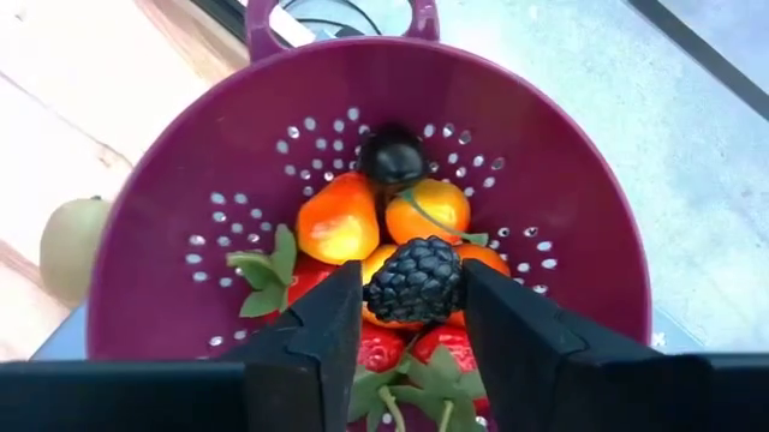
Which half of the picture would contain the purple colander, right or left, after a flip that keeps the left and right edges where they are?
Answer: Left
To widen the gap between the purple colander and the dark blackberry by moving only the purple colander, should it be shoved left or right in the image?
Answer: Left
